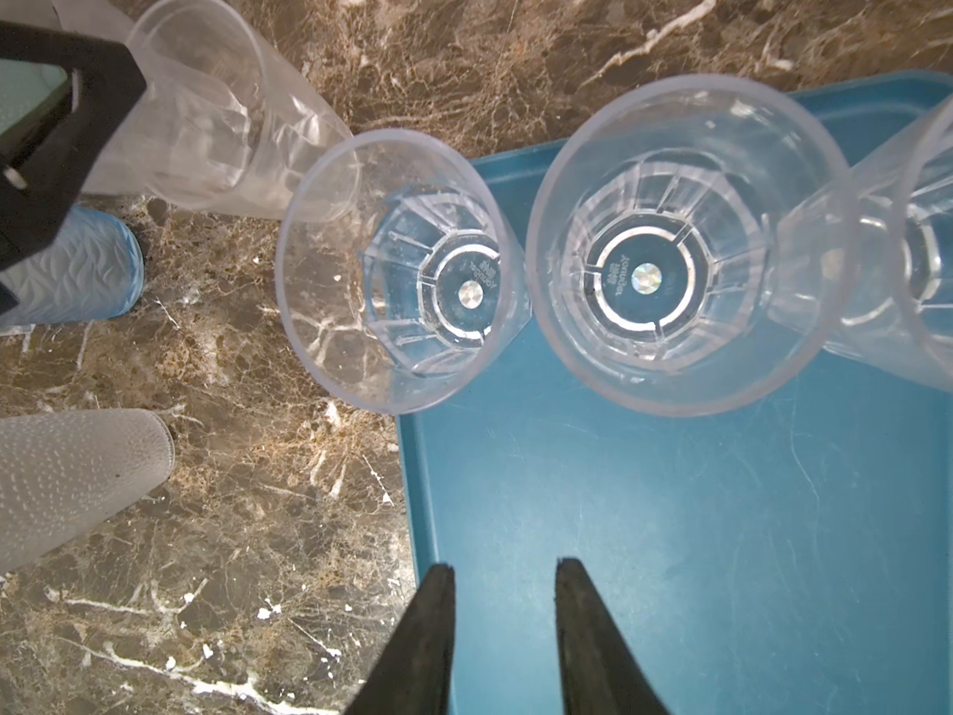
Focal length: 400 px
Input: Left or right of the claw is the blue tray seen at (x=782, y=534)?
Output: right
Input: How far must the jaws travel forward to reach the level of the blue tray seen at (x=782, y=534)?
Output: approximately 0.076 meters
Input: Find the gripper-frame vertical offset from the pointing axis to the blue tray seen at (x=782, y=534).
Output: down by 0.071 meters
